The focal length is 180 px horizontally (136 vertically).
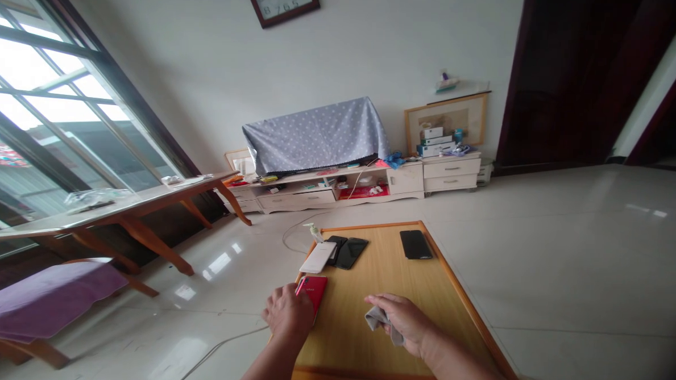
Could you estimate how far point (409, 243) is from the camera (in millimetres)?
575

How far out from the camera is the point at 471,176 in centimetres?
166.8

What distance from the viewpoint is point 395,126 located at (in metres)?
1.98

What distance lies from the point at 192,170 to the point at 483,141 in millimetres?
3510

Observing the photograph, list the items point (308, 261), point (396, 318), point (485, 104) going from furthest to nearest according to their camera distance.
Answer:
point (485, 104) → point (308, 261) → point (396, 318)

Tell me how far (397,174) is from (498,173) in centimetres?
125.5

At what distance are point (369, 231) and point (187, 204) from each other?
2.52 meters

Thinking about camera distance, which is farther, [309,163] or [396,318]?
[309,163]

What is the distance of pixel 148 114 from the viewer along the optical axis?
220.0cm

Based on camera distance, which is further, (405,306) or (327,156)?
(327,156)

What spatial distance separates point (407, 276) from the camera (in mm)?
469

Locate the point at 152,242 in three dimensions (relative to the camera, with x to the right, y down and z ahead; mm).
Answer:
(-1417, 533, 1401)

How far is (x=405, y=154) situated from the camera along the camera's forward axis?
6.716ft

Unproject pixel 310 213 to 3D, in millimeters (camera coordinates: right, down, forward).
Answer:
(-330, 384, 2177)

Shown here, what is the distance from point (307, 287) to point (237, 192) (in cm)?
214.8

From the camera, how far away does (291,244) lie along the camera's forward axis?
5.525 ft

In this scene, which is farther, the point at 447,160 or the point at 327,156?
the point at 327,156

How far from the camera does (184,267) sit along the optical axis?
1447 millimetres

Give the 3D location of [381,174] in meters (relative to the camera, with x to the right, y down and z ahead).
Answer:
(0.484, -0.233, 2.021)

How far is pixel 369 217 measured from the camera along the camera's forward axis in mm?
1647

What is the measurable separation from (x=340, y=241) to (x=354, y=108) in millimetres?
1564

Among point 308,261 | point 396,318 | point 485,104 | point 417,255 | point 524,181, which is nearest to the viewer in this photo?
point 396,318

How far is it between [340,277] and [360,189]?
179.4 cm
